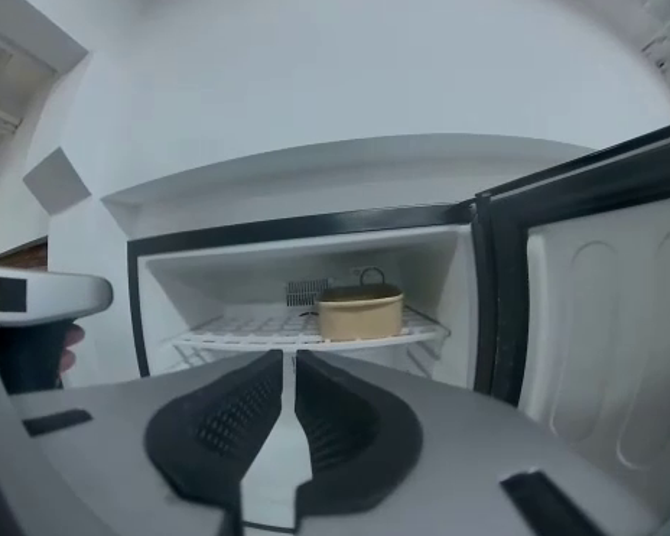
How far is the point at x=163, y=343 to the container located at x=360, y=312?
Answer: roughly 0.254 meters
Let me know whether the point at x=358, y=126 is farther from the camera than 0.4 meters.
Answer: yes
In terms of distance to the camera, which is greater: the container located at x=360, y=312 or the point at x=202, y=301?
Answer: The point at x=202, y=301.
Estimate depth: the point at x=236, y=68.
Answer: The point at x=236, y=68 sits about 0.477 meters away.
